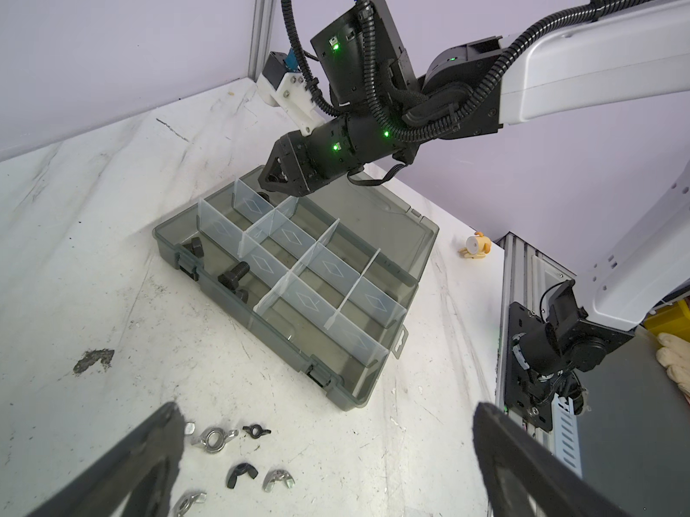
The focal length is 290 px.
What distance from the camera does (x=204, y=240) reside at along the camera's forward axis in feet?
1.27

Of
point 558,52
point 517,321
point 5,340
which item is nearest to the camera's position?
point 558,52

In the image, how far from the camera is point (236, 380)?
31.3 cm

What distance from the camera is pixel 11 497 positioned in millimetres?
211

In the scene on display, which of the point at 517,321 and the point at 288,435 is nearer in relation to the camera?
the point at 288,435

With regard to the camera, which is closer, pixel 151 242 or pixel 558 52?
pixel 558 52

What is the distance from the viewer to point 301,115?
33.1 centimetres

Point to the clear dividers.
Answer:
(310, 264)

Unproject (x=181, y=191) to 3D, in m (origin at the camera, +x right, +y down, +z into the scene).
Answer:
(-0.244, -0.094, 0.423)

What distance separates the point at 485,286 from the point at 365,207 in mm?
266

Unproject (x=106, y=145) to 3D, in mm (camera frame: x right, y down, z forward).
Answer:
(-357, -158, 417)

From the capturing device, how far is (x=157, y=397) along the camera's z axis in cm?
27.8

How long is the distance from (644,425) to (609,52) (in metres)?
0.58

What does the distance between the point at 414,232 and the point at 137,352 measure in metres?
0.46

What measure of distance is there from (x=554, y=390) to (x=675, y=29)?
0.43 metres

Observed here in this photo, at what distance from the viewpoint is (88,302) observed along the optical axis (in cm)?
29.9

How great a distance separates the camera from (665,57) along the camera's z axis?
205 millimetres

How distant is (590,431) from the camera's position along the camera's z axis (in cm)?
46.0
